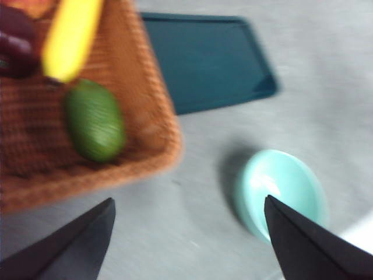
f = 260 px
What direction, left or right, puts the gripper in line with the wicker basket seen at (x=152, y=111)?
My answer: left.
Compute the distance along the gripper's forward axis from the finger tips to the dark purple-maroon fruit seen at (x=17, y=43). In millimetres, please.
It's 153 millimetres.
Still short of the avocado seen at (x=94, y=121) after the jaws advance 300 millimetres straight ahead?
No
